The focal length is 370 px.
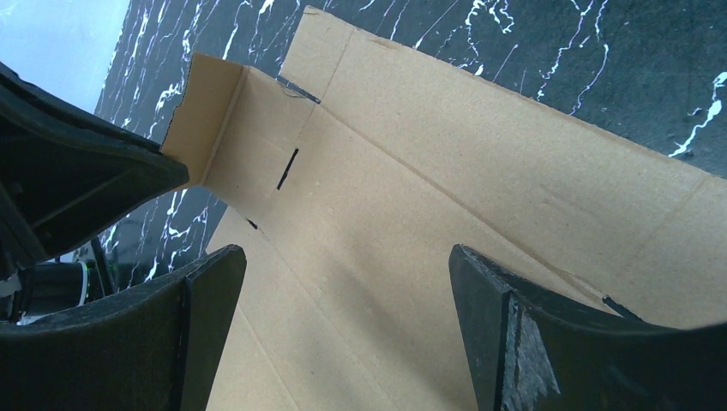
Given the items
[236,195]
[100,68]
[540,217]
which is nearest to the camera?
[540,217]

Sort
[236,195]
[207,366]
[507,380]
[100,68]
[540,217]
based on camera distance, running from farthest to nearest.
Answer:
[100,68]
[236,195]
[540,217]
[207,366]
[507,380]

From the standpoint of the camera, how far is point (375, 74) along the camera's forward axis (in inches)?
7.83

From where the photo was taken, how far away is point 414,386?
15.8 centimetres

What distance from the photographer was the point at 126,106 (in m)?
0.47

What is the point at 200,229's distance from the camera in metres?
0.30

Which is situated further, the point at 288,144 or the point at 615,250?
the point at 288,144

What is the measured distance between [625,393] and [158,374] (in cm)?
9.4

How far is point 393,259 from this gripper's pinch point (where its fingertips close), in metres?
0.03

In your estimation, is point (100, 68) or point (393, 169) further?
point (100, 68)

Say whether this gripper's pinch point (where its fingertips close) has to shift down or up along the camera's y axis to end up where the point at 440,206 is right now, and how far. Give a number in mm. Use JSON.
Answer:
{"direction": "up", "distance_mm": 19}

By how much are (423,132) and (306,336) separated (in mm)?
125

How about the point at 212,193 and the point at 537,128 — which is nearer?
the point at 537,128

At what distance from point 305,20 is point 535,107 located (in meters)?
0.17

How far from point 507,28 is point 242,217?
0.652ft

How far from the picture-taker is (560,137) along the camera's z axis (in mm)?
135

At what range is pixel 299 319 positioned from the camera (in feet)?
0.69

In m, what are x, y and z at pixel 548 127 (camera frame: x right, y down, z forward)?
(0.069, -0.031, 0.139)

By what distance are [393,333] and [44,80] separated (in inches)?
26.08

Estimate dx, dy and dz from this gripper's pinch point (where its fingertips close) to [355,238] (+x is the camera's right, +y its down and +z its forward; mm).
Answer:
(3, -3, 41)

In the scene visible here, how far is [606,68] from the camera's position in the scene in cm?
12.9

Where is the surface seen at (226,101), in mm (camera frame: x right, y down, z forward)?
(-91, -72, 246)

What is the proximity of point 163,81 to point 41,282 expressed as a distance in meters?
0.26

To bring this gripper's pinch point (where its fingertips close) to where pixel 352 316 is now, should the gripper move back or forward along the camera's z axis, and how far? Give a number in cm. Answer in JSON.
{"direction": "forward", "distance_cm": 3.5}

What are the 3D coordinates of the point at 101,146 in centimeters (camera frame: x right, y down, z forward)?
(-11.8, -2.8, 16.5)

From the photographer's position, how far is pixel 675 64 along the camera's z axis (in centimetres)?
11.7

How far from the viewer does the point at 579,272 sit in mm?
125
